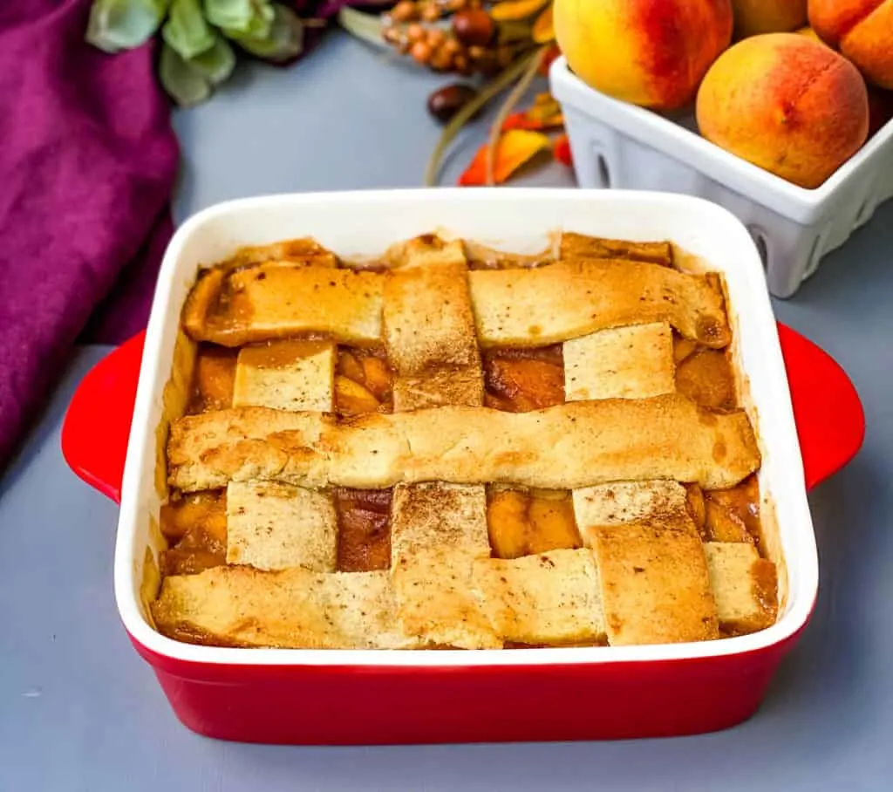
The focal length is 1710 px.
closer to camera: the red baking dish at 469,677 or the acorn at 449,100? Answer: The red baking dish
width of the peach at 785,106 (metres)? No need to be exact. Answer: 0.06 metres
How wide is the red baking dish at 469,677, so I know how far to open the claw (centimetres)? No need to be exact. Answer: 25 centimetres
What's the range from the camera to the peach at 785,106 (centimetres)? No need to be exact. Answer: 63 centimetres
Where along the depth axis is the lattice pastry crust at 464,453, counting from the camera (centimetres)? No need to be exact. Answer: 59 centimetres
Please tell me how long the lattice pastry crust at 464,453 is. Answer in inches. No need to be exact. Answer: 8 inches
